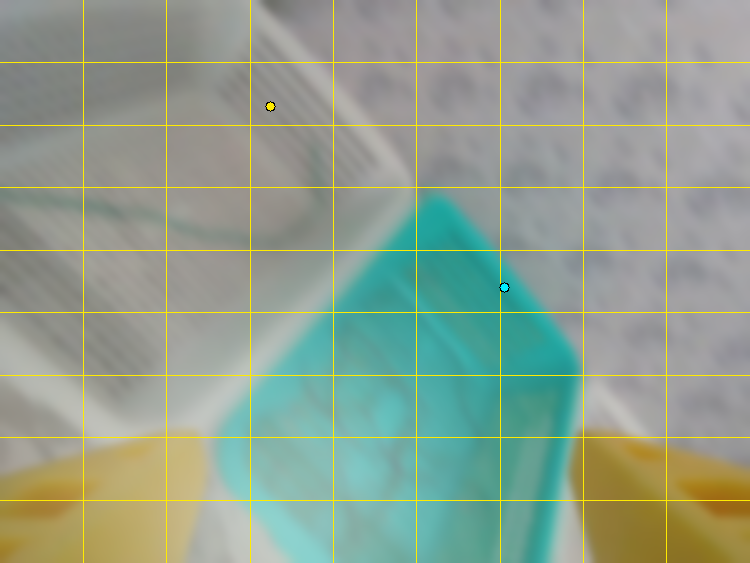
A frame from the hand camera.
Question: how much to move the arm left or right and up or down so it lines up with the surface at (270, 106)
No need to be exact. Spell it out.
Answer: left: one hundred eighteen millimetres, up: thirty-three millimetres

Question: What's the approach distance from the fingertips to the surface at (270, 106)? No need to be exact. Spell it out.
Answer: four hundred twenty-four millimetres

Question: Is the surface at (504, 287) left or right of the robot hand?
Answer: right

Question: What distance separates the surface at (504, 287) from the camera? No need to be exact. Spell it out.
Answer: five hundred one millimetres

